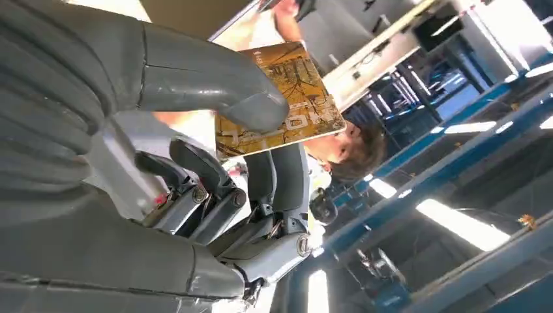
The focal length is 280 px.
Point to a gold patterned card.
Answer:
(290,97)

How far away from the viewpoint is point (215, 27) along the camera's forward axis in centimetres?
23.6
